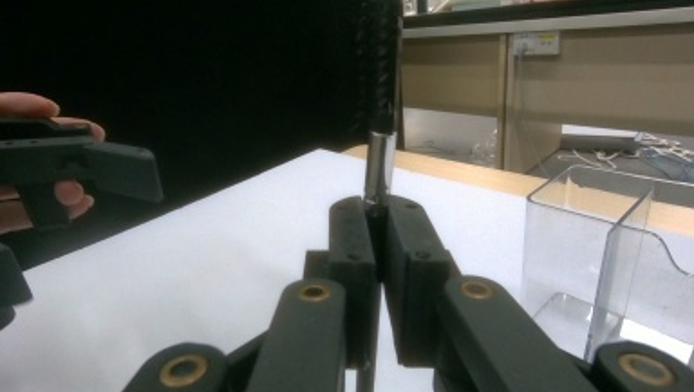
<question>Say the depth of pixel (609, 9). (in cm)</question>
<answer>About 93.3 centimetres.</answer>
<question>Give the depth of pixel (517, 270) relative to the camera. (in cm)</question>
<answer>About 31.4 centimetres.</answer>
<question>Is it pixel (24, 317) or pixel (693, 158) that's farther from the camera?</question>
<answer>Pixel (693, 158).</answer>
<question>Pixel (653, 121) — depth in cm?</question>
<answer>About 133.7 centimetres.</answer>
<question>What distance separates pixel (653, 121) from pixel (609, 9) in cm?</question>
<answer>About 60.7 centimetres.</answer>
